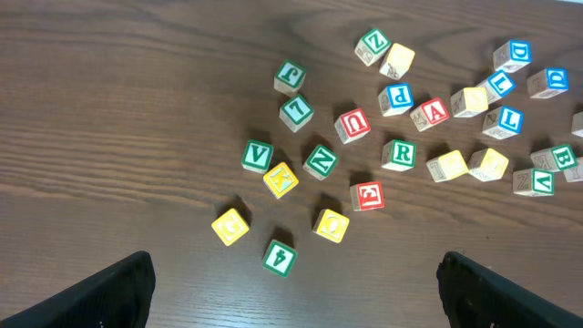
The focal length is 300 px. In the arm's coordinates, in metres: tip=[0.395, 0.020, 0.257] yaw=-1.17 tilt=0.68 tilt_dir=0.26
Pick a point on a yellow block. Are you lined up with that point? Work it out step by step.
Yellow block: pixel (332, 224)
Going straight down, the gripper lands at: (268, 239)
Error right in the image ~ 0.070 m
Error up in the image ~ 0.018 m
Image right, in the arm's axes = (cos(yaw), sin(yaw)) = (cos(-1.17), sin(-1.17)) = (0.390, -0.921)
Image up, in the arm's axes = (-sin(yaw), cos(yaw)) = (0.921, 0.390)
Move = error right * image right + error up * image up = 0.070 * (0.390, -0.921) + 0.018 * (0.921, 0.390) = (0.044, -0.057) m
New position = tip + move = (0.395, 0.020) + (0.044, -0.057) = (0.439, -0.037) m
Length of the move = sqrt(0.044**2 + (-0.057)**2) = 0.072 m
Lined up (within 0.02 m)? 0.072 >= 0.02, so no
